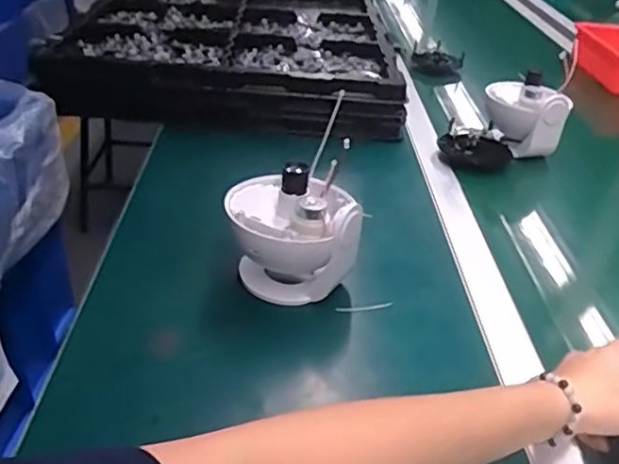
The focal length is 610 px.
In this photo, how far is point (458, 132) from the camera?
83.9 cm

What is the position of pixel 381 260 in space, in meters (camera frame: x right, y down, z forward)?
(0.073, 0.029, 0.613)

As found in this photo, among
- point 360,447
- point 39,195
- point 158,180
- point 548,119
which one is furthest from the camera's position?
point 548,119

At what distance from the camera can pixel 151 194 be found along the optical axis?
2.178 feet

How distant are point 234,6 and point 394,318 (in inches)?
30.26

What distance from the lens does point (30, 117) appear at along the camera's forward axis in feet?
1.743

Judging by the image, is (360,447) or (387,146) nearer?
(360,447)

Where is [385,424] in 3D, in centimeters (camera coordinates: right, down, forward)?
(4.2, 10.6, 32.9)

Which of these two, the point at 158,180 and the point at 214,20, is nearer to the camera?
the point at 158,180

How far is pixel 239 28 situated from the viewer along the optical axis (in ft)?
3.256

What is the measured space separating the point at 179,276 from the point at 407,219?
260 millimetres

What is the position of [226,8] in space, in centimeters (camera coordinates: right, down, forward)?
(-14.7, -39.8, 109.3)

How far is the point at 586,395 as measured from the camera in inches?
15.01

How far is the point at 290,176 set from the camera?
51.4 cm

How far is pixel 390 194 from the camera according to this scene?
2.410 ft

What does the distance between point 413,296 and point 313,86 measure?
0.365 metres

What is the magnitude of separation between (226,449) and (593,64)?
106.0 centimetres

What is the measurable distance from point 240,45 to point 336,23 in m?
0.220

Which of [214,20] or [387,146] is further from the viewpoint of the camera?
[214,20]

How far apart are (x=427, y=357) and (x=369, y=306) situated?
0.227ft

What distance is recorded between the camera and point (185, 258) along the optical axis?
589 millimetres

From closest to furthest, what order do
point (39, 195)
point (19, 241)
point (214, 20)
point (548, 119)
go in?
point (19, 241)
point (39, 195)
point (548, 119)
point (214, 20)

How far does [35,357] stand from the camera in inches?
27.08
